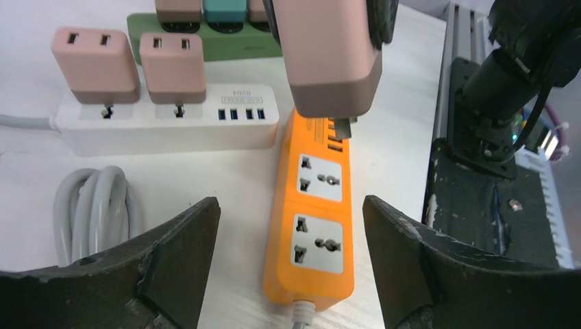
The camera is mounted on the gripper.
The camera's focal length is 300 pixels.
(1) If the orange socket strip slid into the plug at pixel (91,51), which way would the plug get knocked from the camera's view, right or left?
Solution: Left.
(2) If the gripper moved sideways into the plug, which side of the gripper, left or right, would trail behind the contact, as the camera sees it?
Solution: Right.
